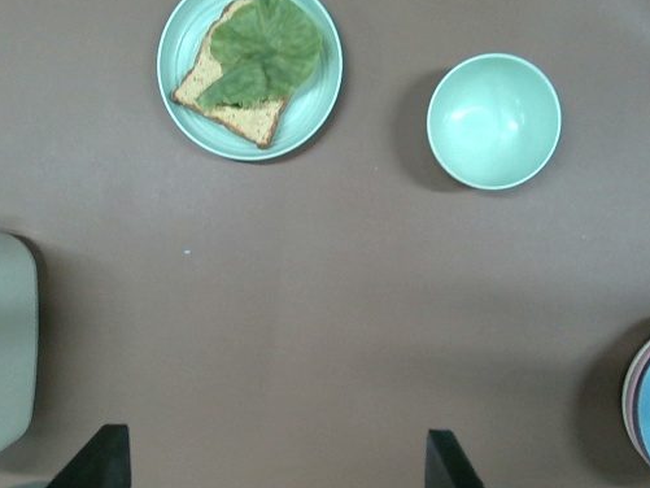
What is the true 3D distance from point <380, 345> to the green bowl @ <494, 121>? In m, please. Round it.
about 0.28 meters
Checking: how far is the green plate @ <178, 46> from my camera right now? In m, please. Round it.
about 0.56 meters
Along the viewing direction, how far away is point <537, 479>? In m, please. Round it.
about 0.58 meters
Tell me the distance from the viewpoint to the green bowl @ <494, 121>. In m, please. Round it.
about 0.56 meters
Depth estimate for point <380, 345>, please. In m, please. Round it.
about 0.57 meters
